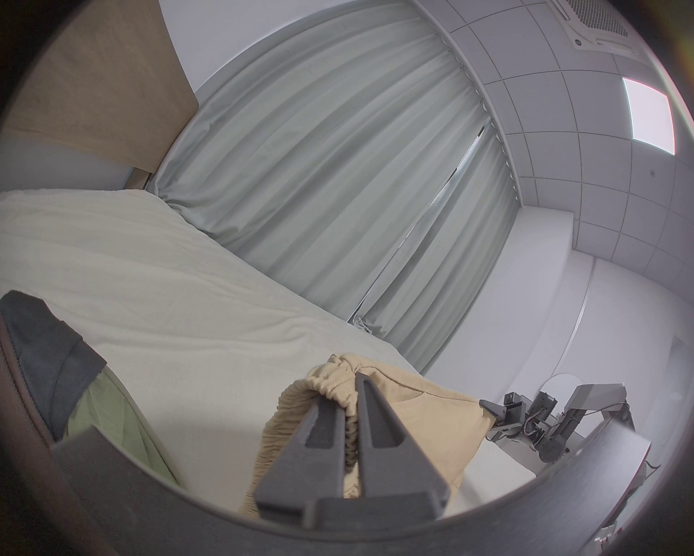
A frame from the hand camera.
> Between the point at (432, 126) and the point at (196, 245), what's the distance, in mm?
About 1631 mm
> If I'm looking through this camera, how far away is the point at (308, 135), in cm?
About 84.1 cm
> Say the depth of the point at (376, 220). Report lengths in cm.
About 114.5 cm
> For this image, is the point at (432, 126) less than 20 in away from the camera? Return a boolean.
False
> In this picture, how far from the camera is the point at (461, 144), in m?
About 1.247 m
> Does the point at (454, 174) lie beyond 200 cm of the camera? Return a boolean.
False
